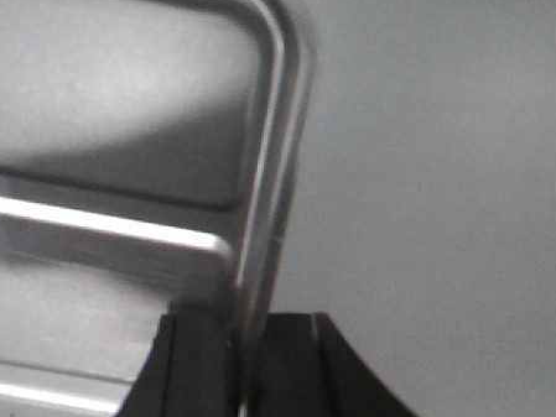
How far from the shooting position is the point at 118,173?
0.122 m

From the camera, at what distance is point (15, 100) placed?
12.2 cm

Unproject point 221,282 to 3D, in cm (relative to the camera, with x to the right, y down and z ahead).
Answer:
(-1.2, 1.6, 13.2)

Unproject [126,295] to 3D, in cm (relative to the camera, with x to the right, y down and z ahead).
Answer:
(-3.3, 1.9, 13.3)

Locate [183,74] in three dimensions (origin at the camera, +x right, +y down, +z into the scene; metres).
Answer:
(-0.019, -0.027, 0.120)

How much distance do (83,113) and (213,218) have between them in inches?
1.34

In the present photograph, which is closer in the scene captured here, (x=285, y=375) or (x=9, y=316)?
(x=285, y=375)

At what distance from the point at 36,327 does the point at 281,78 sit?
7.8 cm

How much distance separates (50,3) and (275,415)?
0.088 m

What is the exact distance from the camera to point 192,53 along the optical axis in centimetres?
11.8

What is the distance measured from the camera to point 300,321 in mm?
106

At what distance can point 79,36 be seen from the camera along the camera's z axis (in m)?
0.119

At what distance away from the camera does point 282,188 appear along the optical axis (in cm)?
13.3

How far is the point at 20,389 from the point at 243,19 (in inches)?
3.91

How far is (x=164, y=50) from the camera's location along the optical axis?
0.387 ft

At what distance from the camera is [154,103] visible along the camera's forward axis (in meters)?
0.121

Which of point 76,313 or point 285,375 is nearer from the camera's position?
point 285,375

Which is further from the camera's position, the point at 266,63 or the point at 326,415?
the point at 266,63

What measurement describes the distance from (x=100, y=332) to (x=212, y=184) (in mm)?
44

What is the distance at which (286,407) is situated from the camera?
0.088 m

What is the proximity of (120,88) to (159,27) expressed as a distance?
1.4 cm
